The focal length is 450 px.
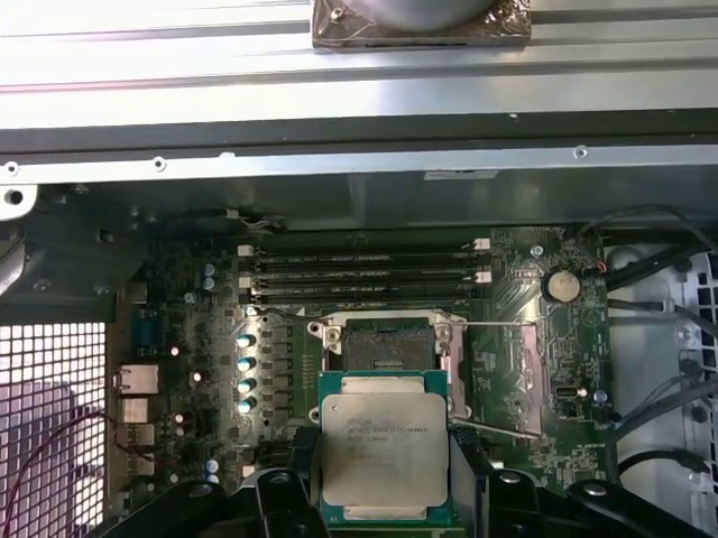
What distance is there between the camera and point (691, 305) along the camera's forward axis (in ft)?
0.968

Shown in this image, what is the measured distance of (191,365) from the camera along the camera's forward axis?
0.945 ft

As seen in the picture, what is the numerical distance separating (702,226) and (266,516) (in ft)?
1.084

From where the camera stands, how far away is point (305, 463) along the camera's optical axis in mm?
128

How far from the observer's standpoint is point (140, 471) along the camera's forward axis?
26.9 cm

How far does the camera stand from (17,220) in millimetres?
155

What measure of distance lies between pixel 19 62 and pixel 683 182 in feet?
1.419

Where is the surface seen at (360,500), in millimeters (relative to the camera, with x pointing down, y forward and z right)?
(78, 152, 1)

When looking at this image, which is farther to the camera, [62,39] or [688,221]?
[62,39]

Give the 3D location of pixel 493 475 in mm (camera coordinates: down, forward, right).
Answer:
(53, 115, 36)

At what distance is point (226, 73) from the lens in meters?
0.322

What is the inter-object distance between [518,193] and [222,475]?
0.797ft

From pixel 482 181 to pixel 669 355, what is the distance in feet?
0.682

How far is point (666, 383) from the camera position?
0.956ft

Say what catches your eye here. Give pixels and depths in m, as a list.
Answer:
- cpu [384,453]: 0.151 m

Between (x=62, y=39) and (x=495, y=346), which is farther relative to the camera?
(x=62, y=39)

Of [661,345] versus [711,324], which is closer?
[711,324]

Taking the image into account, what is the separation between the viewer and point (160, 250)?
0.970ft
